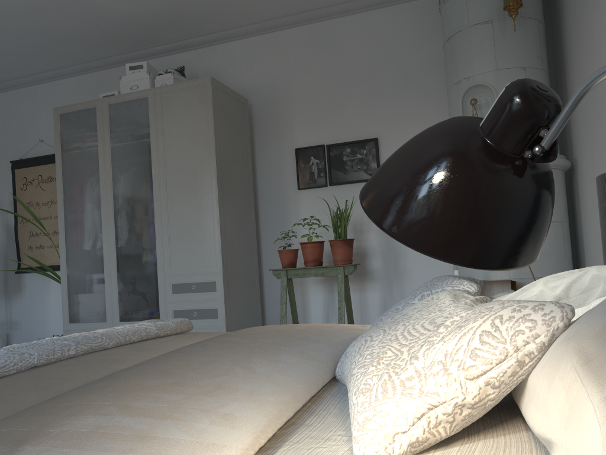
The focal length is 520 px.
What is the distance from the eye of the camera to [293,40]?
4342 millimetres

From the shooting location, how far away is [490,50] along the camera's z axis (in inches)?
124

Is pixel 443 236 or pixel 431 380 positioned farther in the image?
pixel 431 380

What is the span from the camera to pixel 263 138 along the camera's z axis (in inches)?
174

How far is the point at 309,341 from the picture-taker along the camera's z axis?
4.56 ft

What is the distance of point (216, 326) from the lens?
368 cm

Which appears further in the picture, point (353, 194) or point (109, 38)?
point (109, 38)

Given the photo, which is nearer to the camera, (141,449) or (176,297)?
(141,449)

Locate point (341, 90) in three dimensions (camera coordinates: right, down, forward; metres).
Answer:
(0.31, -1.17, 4.20)

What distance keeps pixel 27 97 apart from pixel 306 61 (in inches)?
117

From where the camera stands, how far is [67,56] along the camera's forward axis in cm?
478

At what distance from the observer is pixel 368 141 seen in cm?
410

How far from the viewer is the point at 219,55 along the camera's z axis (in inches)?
180

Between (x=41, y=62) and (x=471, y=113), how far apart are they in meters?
3.92

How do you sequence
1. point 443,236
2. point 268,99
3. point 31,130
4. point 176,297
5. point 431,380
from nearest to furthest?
point 443,236 → point 431,380 → point 176,297 → point 268,99 → point 31,130

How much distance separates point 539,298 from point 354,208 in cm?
306

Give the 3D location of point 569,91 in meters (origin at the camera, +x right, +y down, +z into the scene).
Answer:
(1.64, -0.90, 3.23)

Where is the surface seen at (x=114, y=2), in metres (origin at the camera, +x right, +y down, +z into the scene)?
(-1.39, -1.74, 3.88)

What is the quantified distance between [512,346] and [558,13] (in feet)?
11.0

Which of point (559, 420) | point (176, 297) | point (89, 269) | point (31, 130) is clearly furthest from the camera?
point (89, 269)

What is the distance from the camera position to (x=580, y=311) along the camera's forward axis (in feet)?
3.45

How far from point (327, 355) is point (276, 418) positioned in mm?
428

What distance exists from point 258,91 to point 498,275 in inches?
99.0
